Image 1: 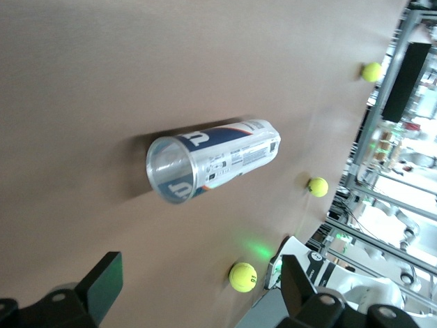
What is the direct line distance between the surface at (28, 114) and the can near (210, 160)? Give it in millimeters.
It's about 168 millimeters.
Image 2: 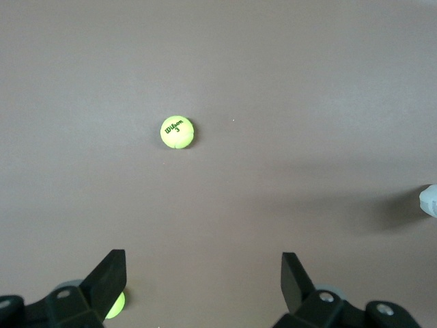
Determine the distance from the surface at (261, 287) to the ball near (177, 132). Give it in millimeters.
I'd say 411 millimeters.
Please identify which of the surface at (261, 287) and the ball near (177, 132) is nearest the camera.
The ball near (177, 132), I think.
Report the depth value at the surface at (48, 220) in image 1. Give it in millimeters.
241 millimeters.
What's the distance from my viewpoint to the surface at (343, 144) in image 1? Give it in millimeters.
The surface at (343, 144) in image 1 sits about 1214 millimeters away.
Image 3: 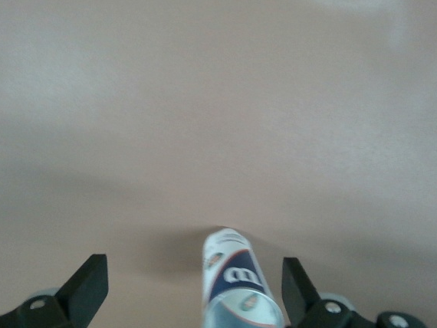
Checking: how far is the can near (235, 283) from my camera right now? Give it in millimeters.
Roughly 291 millimeters from the viewpoint.
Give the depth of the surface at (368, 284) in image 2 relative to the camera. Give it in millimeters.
It's about 617 millimeters away.
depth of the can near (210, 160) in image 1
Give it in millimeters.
296 millimeters from the camera.
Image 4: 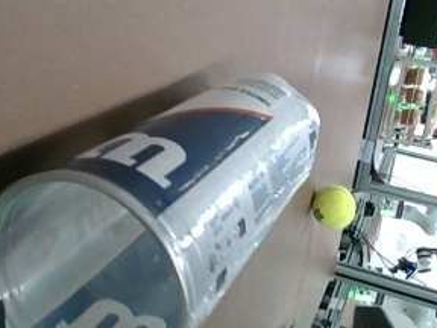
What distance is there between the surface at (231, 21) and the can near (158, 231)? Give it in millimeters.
About 226 millimeters, straight-line.
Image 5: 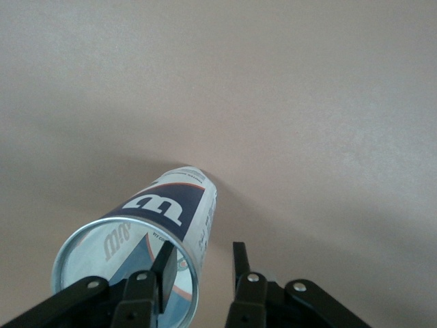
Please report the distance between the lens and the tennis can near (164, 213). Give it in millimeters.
That's 150 millimeters.
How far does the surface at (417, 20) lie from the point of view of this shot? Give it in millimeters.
The depth is 296 millimeters.
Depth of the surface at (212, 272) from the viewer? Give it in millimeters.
Somewhere near 347 millimeters.
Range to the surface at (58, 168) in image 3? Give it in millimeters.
About 462 millimeters from the camera.
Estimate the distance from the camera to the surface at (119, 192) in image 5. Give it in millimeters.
338 millimeters.
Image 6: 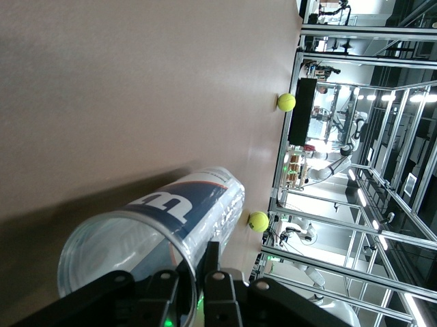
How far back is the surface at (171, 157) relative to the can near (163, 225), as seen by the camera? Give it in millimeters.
That's about 135 millimeters.
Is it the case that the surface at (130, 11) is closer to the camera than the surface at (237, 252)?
yes
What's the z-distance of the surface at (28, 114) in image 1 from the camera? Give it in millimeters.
It's roughly 200 millimeters from the lens.
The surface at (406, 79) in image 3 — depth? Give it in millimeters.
Depth: 474 millimeters.
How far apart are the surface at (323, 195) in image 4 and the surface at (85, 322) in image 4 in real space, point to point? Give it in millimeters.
They're about 742 millimeters apart.
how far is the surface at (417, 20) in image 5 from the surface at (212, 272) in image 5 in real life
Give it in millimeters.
Looks like 385 millimeters.
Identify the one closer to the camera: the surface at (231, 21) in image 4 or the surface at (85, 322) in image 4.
the surface at (85, 322) in image 4
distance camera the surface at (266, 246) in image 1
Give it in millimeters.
Somewhere near 820 millimeters.
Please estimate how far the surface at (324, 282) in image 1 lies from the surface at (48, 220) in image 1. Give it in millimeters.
Best guess: 866 millimeters.
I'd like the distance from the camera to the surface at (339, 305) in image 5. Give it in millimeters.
About 99 millimeters.
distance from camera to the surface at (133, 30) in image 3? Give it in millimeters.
It's about 450 millimeters away.
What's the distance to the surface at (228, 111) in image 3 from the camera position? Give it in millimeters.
It's roughly 467 millimeters from the lens.
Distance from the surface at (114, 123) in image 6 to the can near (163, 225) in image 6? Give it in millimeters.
Around 87 millimeters.
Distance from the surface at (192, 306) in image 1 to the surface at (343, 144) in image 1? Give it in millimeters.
About 982 millimeters, straight-line.
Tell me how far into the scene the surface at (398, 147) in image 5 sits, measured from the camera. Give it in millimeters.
The surface at (398, 147) in image 5 sits about 315 millimeters away.
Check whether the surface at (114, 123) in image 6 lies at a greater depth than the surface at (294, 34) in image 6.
no
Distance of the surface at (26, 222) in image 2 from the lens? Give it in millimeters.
Roughly 619 millimeters.
